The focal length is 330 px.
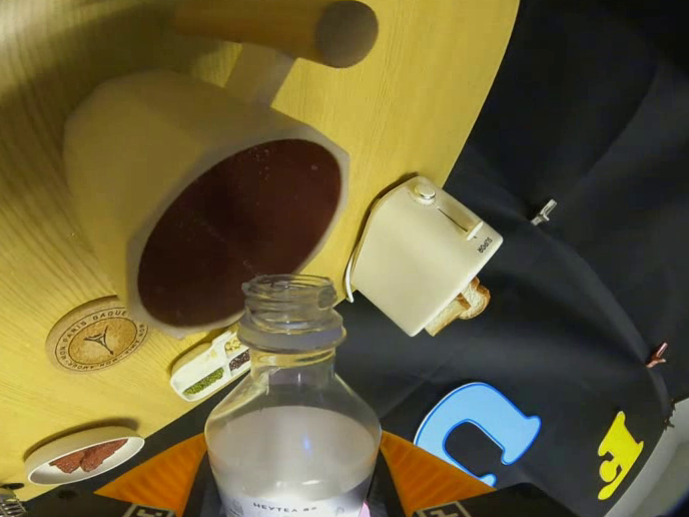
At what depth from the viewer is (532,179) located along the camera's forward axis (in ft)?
3.021

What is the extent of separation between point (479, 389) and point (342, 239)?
0.534 m

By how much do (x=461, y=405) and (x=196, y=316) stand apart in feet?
2.369

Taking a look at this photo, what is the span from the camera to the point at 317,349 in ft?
0.299

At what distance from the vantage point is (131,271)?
0.060 m

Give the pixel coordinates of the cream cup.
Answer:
[206, 207]

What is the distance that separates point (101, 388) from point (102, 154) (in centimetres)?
28.0

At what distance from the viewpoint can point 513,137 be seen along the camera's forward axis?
0.888 m

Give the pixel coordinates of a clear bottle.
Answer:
[292,422]

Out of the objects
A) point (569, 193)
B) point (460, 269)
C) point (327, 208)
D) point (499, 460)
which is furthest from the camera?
point (569, 193)

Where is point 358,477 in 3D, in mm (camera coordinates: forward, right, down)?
(85, 7, 81)

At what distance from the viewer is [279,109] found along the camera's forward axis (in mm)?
193

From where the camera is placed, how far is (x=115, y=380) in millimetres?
234

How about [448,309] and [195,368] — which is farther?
[448,309]

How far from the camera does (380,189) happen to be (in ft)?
1.394

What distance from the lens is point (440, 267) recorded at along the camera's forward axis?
39.7cm

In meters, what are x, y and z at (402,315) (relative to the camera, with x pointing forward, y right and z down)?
(0.503, 0.092, 0.100)

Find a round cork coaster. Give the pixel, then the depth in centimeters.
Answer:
(97, 337), 18.0 centimeters

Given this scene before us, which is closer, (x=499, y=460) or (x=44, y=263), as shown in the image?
(x=44, y=263)

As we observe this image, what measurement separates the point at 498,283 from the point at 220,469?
908 millimetres
